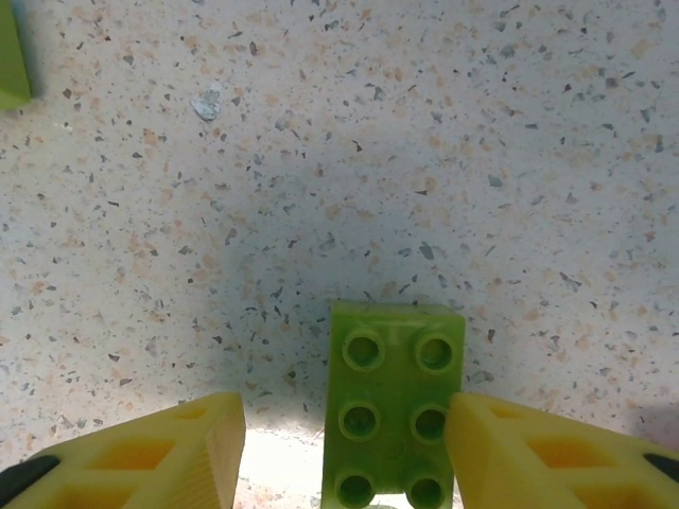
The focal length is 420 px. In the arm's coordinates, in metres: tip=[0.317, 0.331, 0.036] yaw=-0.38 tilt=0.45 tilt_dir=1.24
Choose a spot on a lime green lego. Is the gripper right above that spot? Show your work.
Lime green lego: at (395, 403)
Where the gripper would land: (347, 406)
Gap right in the image ~ 0.011 m
Gap up in the image ~ 0.000 m
Image right, in the arm's axes = (cos(yaw), sin(yaw)) = (cos(-0.38), sin(-0.38)) = (0.929, -0.371)
Image up, in the arm's axes = (-sin(yaw), cos(yaw)) = (0.371, 0.929)
Move = gap right * image right + gap up * image up = 0.011 * (0.929, -0.371) + 0.000 * (0.371, 0.929) = (0.010, -0.004) m
Target = tip + move = (0.317, 0.331) + (0.010, -0.004) = (0.327, 0.327) m
Length of the move = sqrt(0.010**2 + (-0.004)**2) = 0.011 m
Lined up (within 0.02 m)? 0.011 < 0.02, so yes
